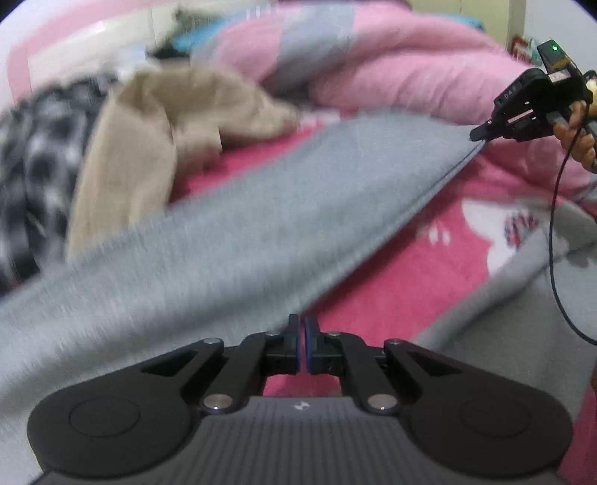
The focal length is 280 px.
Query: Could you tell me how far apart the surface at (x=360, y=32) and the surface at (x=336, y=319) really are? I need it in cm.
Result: About 43.3 centimeters.
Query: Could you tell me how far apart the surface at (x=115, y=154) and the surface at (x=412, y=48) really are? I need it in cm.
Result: About 47.0 centimeters.
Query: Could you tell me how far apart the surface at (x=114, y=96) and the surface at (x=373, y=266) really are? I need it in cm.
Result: About 27.0 centimeters.
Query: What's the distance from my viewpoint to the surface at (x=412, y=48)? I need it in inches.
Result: About 13.9 inches.
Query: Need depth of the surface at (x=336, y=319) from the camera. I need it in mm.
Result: About 174 millimeters.
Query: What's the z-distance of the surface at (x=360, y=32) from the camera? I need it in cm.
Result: About 33.3 centimeters.
